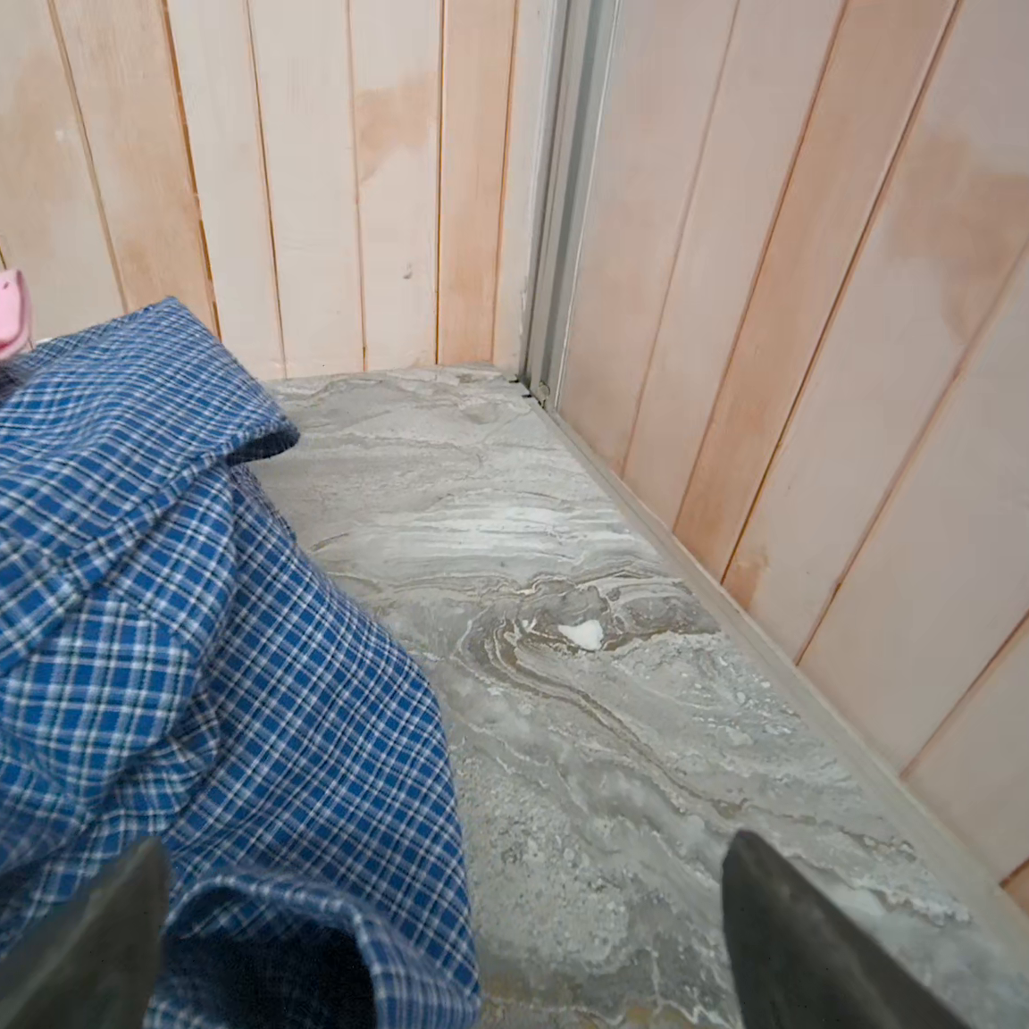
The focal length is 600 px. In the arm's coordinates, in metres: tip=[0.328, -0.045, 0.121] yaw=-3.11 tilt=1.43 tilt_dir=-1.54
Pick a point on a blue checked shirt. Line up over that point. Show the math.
Blue checked shirt: pixel (33, 653)
Where the gripper would land: (435, 988)
Offset right in the image ≈ -0.085 m
Offset up in the image ≈ 0.042 m
Image right, in the arm's axes = (cos(yaw), sin(yaw)) = (cos(-3.11), sin(-3.11)) = (-1.000, -0.032)
Image up, in the arm's axes = (-sin(yaw), cos(yaw)) = (0.032, -1.000)
Move = offset right * image right + offset up * image up = -0.085 * (-1.000, -0.032) + 0.042 * (0.032, -1.000) = (0.086, -0.039) m
Target = tip + move = (0.328, -0.045) + (0.086, -0.039) = (0.414, -0.084) m
Distance to move = sqrt(0.086^2 + (-0.039)^2) = 0.094 m
Lined up already (within 0.02 m)? 0.094 >= 0.02, so no
